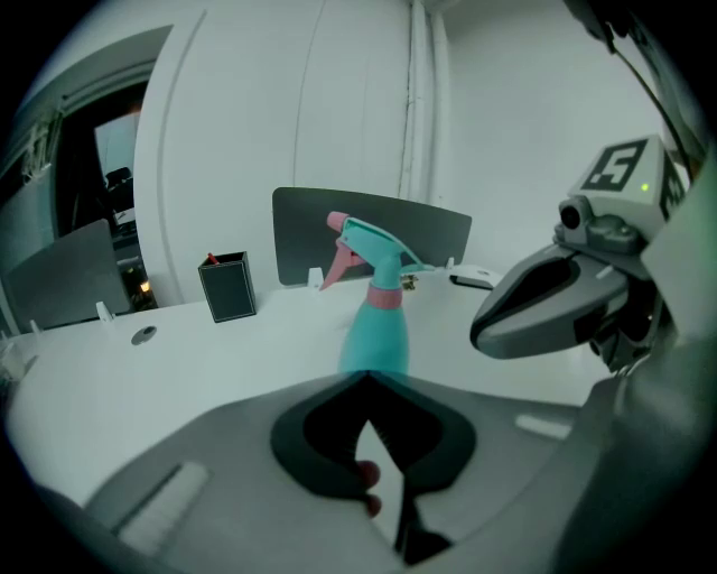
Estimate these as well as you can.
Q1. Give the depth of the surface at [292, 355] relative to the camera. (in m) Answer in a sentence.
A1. The z-distance from the camera to the surface at [292, 355] is 0.238 meters.

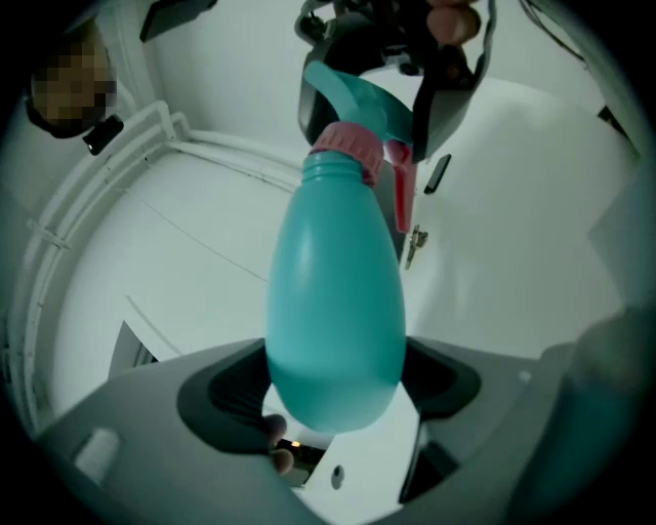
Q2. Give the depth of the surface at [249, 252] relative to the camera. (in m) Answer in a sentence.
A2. The z-distance from the camera to the surface at [249, 252] is 0.651 meters.

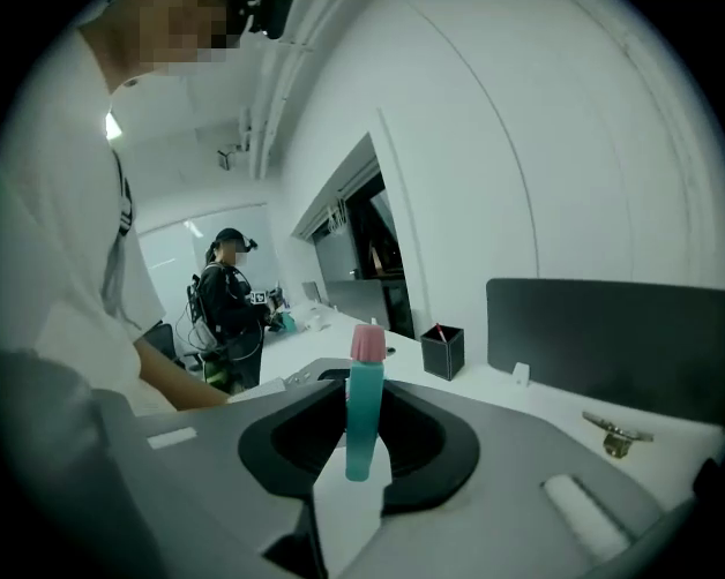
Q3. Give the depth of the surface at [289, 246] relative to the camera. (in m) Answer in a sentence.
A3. The z-distance from the camera to the surface at [289, 246] is 2.456 meters.

